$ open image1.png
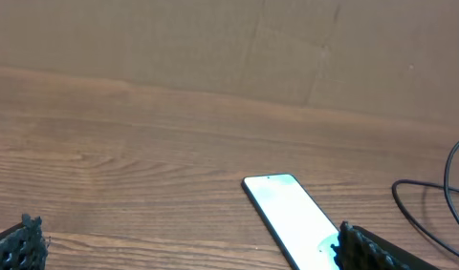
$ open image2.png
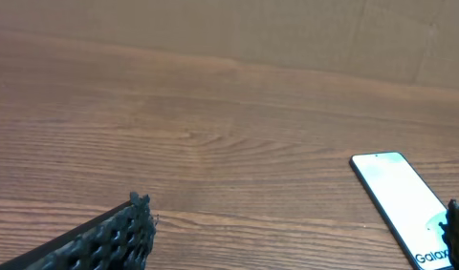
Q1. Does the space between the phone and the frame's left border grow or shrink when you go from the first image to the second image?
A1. grow

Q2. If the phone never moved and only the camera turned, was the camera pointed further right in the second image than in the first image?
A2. no

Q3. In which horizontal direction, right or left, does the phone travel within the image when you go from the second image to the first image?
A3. left

